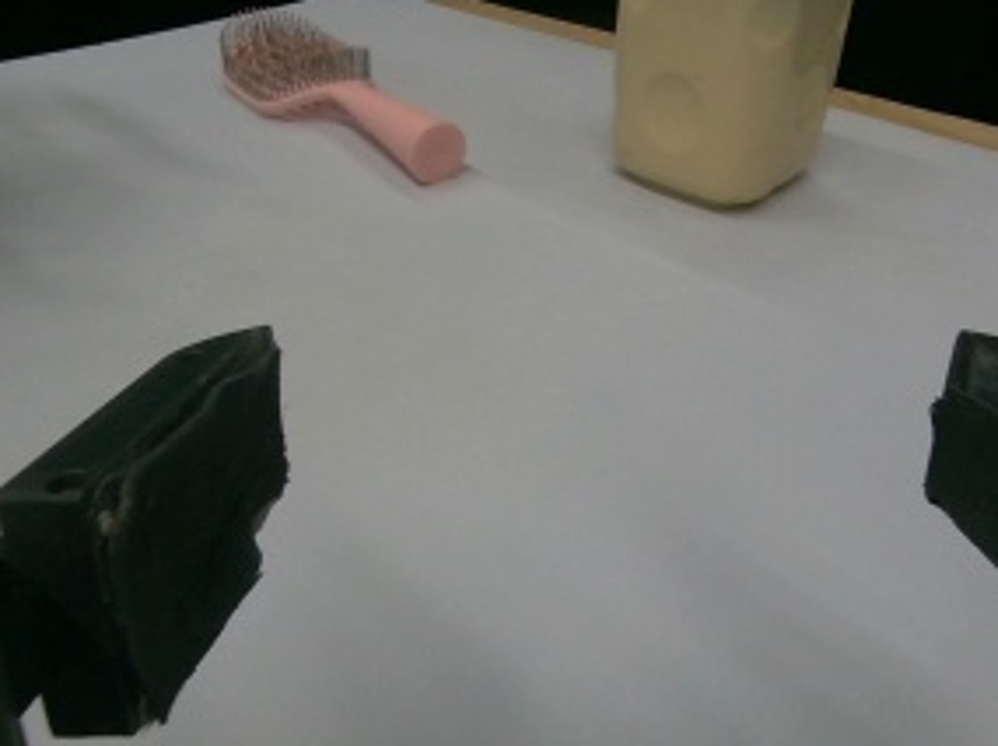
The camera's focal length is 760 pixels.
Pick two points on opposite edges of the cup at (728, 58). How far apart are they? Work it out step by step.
Actual size: about 9.4 cm
Opposite edges: (617, 48), (833, 68)
Size in the image = sqrt((833 - 617)^2 + (68 - 48)^2) = 217 px
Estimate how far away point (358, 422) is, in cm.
23.2
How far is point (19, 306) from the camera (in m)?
0.28
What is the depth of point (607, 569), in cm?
18.9
